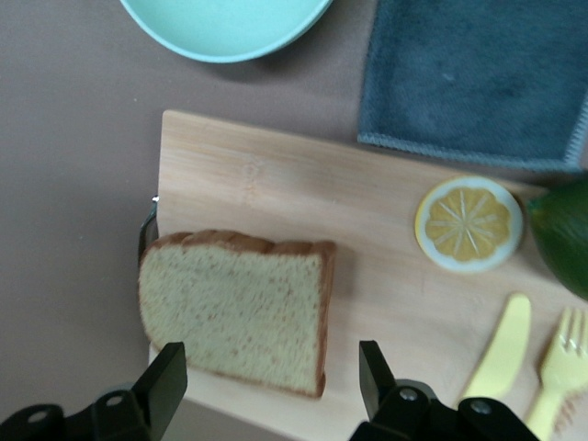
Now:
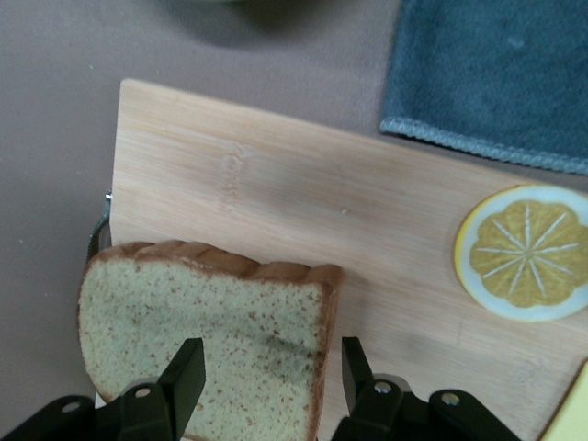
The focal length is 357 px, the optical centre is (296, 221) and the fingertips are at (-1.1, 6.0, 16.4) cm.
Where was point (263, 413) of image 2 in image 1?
[283, 353]
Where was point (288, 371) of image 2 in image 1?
[300, 319]
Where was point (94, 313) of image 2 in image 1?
[151, 288]
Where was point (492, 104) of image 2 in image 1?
[436, 119]
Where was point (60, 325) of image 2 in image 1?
[117, 301]
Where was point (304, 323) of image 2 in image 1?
[310, 284]
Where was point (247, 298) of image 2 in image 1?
[268, 267]
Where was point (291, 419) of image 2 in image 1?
[304, 355]
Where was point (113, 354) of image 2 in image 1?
[167, 317]
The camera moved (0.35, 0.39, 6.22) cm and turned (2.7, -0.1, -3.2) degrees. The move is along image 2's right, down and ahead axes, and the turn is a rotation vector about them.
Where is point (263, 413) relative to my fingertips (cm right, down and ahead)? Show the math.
Same point in image 1: (283, 353)
Lens distortion: small
Corrected for the turn = (283, 353) rotated by (-2.7, 0.1, 3.2) degrees = (275, 372)
Shift in y = 372 − 413 = -41 px
Pixels from centre = 372 − 221 = 151 px
Depth = (focal length × move down − pixels from centre × move ahead) ÷ shift = (357 × 0.39 − 151 × 6.22) ÷ (-41) = (139.23 − 939.22) ÷ (-41) = -799.99 ÷ (-41) = 19.5 cm
Right of the camera = (x − centre x) × depth ÷ focal length = (263 − 296) × 19.5 ÷ 357 = -1.8 cm
Down from the camera = (y − centre y) × depth ÷ focal length = (413 − 221) × 19.5 ÷ 357 = 10.5 cm
From the fingertips = (right, down, depth) − fingertips = (-1.8, 10.5, 19.5) − (-1.1, 6.0, 16.4) = (-0.7, 4.5, 3.1) cm
Between the fingers? no
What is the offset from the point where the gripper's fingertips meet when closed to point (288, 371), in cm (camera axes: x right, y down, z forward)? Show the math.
Same point in image 1: (300, 319)
Lens distortion: small
Corrected for the turn = (300, 319) rotated by (-2.7, 0.1, 3.2) degrees = (295, 337)
Shift in y = 337 − 371 = -34 px
Pixels from centre = 337 − 221 = 116 px
Depth = (focal length × move down − pixels from centre × move ahead) ÷ shift = (357 × 0.39 − 116 × 6.22) ÷ (-34) = (139.23 − 721.52) ÷ (-34) = -582.29 ÷ (-34) = 17.1 cm
Right of the camera = (x − centre x) × depth ÷ focal length = (288 − 296) × 17.1 ÷ 357 = -0.4 cm
Down from the camera = (y − centre y) × depth ÷ focal length = (371 − 221) × 17.1 ÷ 357 = 7.2 cm
From the fingertips = (right, down, depth) − fingertips = (-0.4, 7.2, 17.1) − (-1.1, 6.0, 16.4) = (0.7, 1.2, 0.7) cm
Between the fingers? maybe
